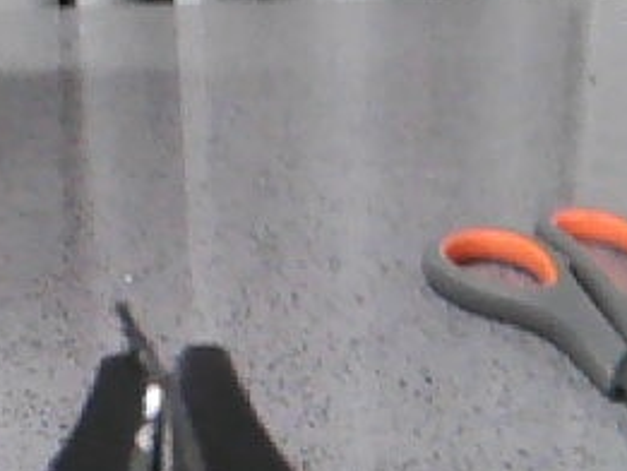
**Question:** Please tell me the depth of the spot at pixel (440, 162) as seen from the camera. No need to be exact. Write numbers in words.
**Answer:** four hundred ninety-one millimetres

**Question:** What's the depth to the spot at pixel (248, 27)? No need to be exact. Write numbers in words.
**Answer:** six hundred ninety-one millimetres

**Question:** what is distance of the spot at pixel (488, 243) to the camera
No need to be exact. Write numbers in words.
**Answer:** four hundred one millimetres

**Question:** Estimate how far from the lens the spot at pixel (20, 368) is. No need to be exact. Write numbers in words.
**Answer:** three hundred forty millimetres

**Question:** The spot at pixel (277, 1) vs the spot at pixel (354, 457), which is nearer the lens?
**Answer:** the spot at pixel (354, 457)

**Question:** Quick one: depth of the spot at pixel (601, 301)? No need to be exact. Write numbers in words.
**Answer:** three hundred sixty-five millimetres

